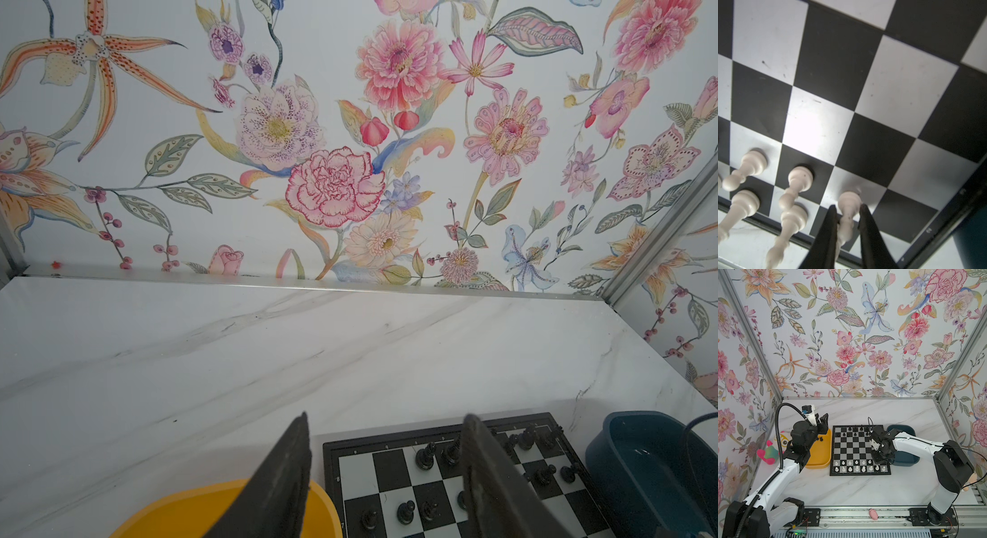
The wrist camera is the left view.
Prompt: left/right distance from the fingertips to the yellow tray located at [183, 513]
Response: left: 15 centimetres

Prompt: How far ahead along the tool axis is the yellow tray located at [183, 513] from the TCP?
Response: 6 centimetres

